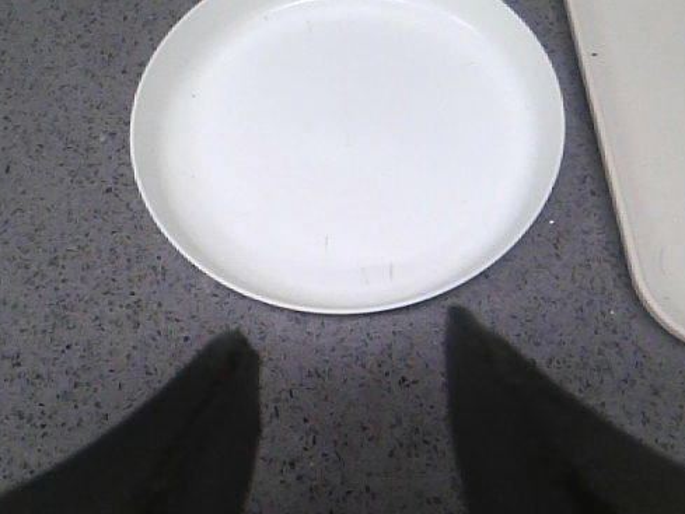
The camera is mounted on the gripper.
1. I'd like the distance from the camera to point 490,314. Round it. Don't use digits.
Twenty-seven centimetres.
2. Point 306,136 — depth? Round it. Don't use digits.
Thirty-one centimetres.
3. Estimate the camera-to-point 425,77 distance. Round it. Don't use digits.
Thirty-two centimetres.
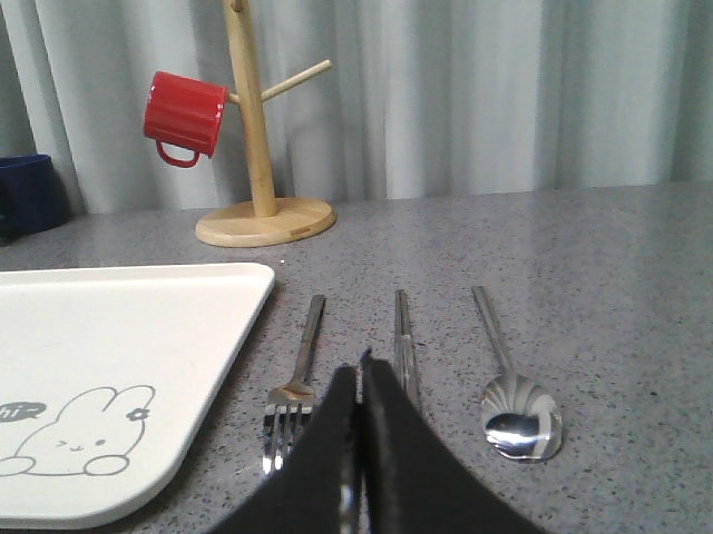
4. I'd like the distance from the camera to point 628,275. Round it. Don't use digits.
Forty-two centimetres.
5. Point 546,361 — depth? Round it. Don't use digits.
Thirty-two centimetres.
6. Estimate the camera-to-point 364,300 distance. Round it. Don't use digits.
Forty-one centimetres.
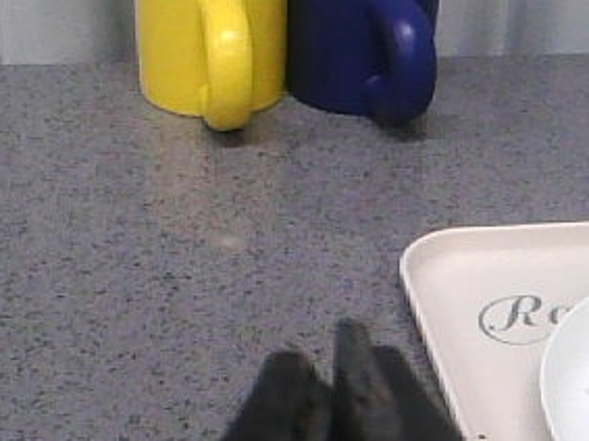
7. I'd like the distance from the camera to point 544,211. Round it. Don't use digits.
Fifty centimetres.
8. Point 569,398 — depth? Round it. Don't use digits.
Thirty-seven centimetres.
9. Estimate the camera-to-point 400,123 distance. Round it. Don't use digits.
Fifty-eight centimetres.
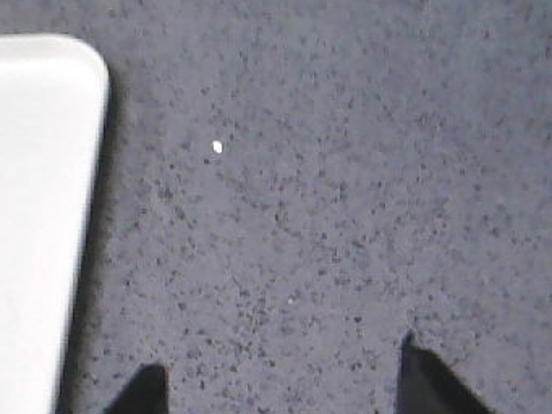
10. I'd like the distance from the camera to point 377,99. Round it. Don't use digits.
Thirty-seven centimetres.
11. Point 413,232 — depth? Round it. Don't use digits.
Thirty-two centimetres.
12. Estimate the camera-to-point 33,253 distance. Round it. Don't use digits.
Thirty-three centimetres.
